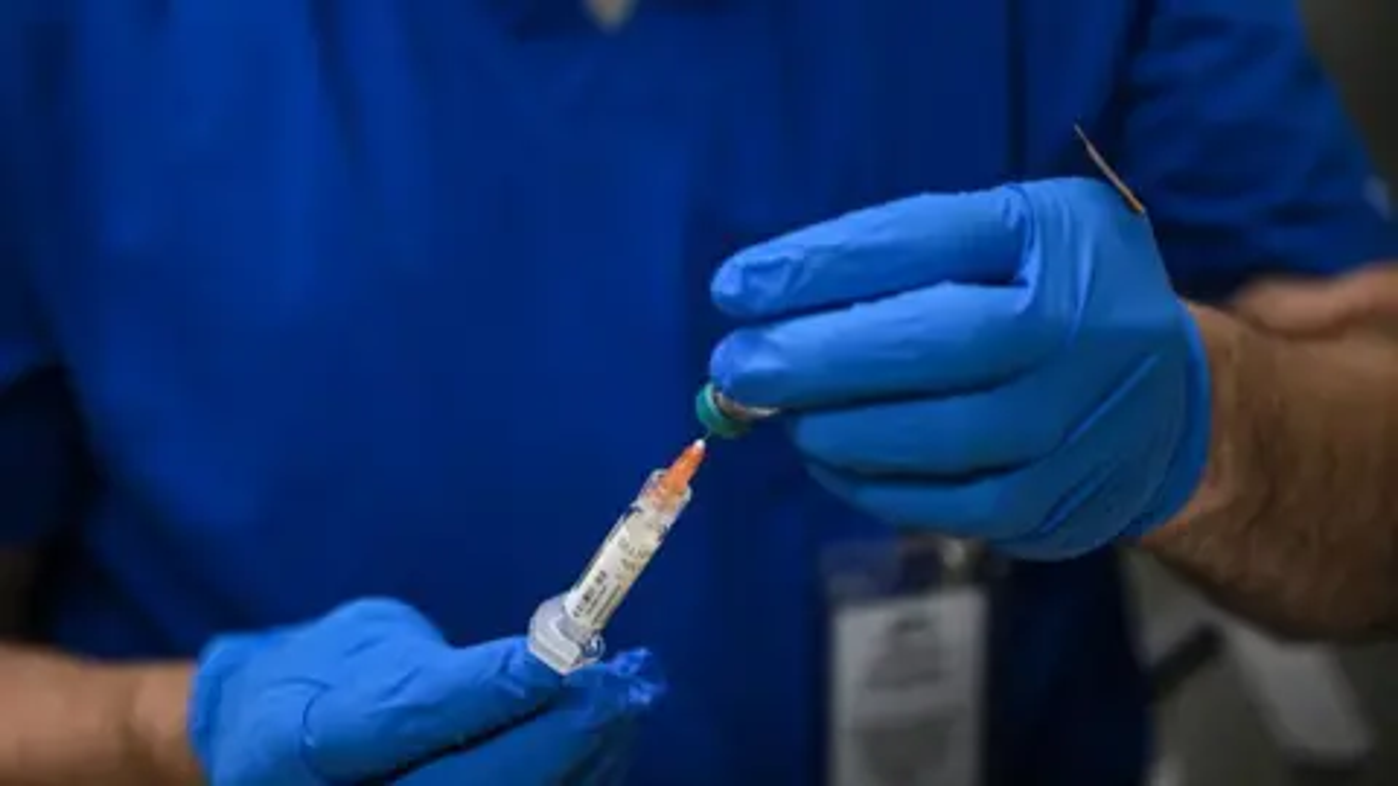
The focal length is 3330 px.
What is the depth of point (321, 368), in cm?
116.4
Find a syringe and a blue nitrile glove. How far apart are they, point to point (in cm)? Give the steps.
Syringe: at (613, 569), depth ≈ 103.3 cm
Blue nitrile glove: at (980, 362), depth ≈ 104.1 cm
Difference across the image ≈ 13.1 cm
Depth difference = 104.1 - 103.3 = 0.8 cm
Total distance = sqrt(difference across the image^2 + depth difference^2) = sqrt(13.1^2 + 0.8^2) = 13.1 cm
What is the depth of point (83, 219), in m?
1.155
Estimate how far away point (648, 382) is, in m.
1.178
